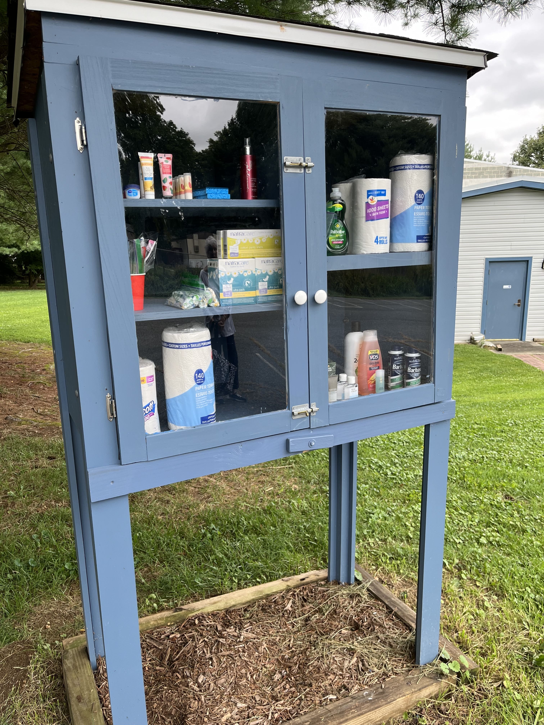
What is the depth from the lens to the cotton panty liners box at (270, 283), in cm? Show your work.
Edges: (268, 257), (270, 302)
Actual span parallel to the image plane ≈ 13.9 cm
Apparent span = √((270 - 268)² + (302 - 257)²) = 45 px
Focal length ≈ 520 px
Distance = focal length · actual span / apparent span = 520 · 13.9 / 45 = 160.6 cm
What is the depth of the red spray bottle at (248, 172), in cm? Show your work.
Edges: (247, 137), (249, 199)
Actual span parallel to the image plane ≈ 18.9 cm
Apparent span = √((249 - 247)² + (199 - 137)²) = 62 px
Distance = focal length · actual span / apparent span = 520 · 18.9 / 62 = 158.5 cm
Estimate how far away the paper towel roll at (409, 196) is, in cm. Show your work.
Edges: (411, 154), (411, 251)
Actual span parallel to the image plane ≈ 33.7 cm
Apparent span = 251 - 154 = 97 px
Distance = focal length · actual span / apparent span = 520 · 33.7 / 97 = 180.7 cm
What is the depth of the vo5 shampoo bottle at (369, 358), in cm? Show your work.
Edges: (372, 329), (368, 394)
Actual span parallel to the image plane ≈ 23.3 cm
Apparent span = √((372 - 368)² + (394 - 329)²) = 65 px
Distance = focal length · actual span / apparent span = 520 · 23.3 / 65 = 186.4 cm
